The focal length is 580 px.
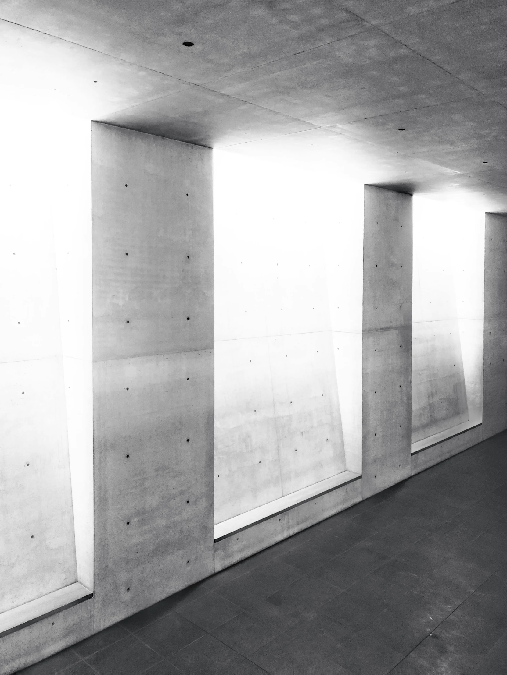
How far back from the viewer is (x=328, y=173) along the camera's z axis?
328 inches

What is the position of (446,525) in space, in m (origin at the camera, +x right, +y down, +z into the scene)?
(2.81, 2.73, 8.49)

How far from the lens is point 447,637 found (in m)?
5.80

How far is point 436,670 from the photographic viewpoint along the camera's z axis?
529cm

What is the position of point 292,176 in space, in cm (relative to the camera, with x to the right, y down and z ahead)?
(59, -242, 876)

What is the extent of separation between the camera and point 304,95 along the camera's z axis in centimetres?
495

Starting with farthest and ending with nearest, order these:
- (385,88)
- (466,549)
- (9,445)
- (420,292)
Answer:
1. (420,292)
2. (466,549)
3. (9,445)
4. (385,88)

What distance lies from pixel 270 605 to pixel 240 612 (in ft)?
1.14

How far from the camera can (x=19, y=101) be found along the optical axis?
16.7 ft

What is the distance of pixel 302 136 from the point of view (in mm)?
6336

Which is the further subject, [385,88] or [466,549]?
[466,549]

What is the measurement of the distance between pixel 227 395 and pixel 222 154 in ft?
10.8

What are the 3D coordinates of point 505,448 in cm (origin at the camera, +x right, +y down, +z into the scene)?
(537, 237, 1248)

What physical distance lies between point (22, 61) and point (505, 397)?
42.3 feet

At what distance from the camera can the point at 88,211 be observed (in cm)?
574

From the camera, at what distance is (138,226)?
612 centimetres

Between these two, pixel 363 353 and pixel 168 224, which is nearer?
pixel 168 224

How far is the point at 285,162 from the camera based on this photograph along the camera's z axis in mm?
7578

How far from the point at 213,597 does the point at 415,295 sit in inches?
314

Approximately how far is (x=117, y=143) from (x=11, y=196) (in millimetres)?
1198

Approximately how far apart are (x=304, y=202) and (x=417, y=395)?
4977mm

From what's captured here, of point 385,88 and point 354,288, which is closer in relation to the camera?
point 385,88

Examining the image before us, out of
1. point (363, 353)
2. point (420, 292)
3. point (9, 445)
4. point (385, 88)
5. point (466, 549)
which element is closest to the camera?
point (385, 88)
